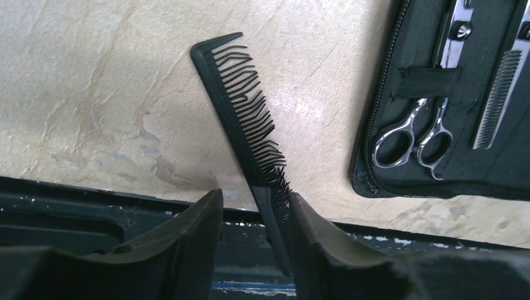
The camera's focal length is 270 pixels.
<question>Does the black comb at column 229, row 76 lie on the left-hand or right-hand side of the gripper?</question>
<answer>left</answer>
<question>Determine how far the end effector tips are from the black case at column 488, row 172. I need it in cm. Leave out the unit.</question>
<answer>16.8</answer>
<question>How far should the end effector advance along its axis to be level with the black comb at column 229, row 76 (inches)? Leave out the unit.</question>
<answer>1.1</answer>
